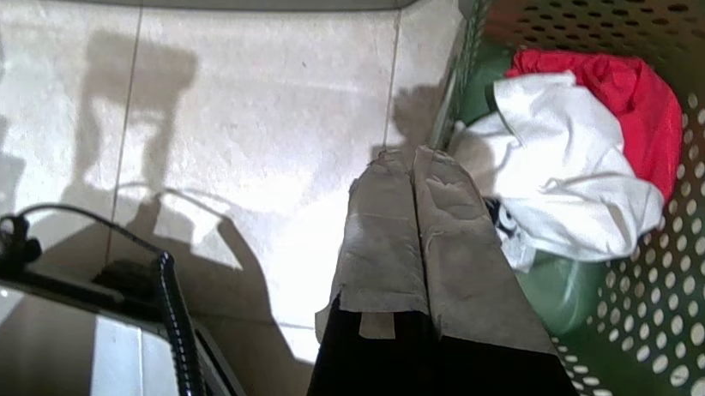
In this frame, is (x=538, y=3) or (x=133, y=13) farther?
(x=133, y=13)

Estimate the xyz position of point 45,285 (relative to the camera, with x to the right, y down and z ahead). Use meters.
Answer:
(-0.275, 0.079, 0.501)

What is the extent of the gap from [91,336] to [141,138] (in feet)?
1.106

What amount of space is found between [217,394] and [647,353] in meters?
0.427

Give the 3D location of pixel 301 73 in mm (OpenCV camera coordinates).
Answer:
(-68, -166, 732)

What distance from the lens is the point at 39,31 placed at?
2.476ft

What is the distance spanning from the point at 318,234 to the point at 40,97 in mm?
424

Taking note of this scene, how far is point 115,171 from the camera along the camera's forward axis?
746 mm

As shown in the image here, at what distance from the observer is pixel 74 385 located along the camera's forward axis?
0.484 m

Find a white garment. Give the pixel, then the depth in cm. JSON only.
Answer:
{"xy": [559, 177], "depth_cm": 58.2}

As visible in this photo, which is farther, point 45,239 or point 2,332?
point 45,239

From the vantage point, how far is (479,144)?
2.007 feet

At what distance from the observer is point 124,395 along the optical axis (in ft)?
1.575

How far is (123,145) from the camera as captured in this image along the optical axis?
74.6 centimetres

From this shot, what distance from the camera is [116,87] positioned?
74.7cm

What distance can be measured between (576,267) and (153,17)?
65.1cm

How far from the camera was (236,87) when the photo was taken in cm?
73.7
